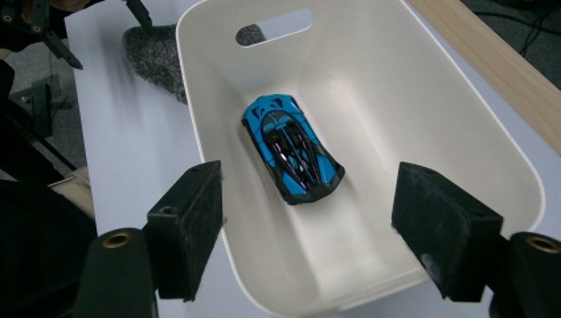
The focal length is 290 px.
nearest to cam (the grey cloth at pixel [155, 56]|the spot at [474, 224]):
the spot at [474, 224]
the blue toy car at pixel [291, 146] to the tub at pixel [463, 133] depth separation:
9.0 centimeters
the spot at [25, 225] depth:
38.2 centimeters
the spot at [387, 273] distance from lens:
27.3 centimeters
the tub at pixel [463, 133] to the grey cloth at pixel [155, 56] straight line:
33.8 centimeters
